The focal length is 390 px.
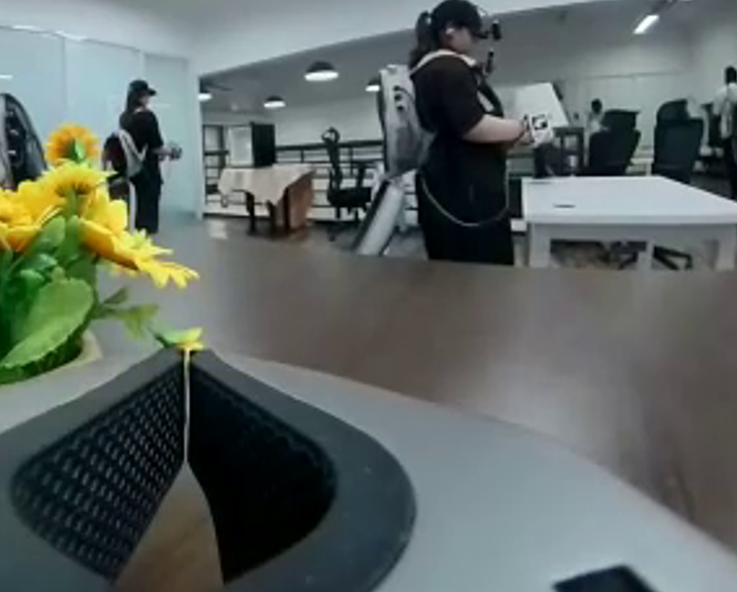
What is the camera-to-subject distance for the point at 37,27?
2.362 metres

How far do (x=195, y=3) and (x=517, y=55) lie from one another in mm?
4711

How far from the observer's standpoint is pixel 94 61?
10.450 ft

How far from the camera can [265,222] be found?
15.664 feet

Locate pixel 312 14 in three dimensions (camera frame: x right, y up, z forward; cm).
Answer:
(-45.0, 344.7, 411.6)

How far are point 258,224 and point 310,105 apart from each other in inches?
113.13

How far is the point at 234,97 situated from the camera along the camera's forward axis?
5.645m

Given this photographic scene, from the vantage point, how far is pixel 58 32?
8.547 ft

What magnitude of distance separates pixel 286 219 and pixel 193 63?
9.862 feet

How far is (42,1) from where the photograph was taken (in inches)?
90.08

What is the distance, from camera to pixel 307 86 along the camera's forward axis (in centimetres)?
593.7

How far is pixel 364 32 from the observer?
408.7 cm

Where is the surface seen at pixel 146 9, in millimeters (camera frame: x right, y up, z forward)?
(-2695, 3701, 3603)

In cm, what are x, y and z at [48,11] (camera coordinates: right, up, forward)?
(-322.6, 288.2, 239.5)

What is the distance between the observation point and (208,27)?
14.534ft
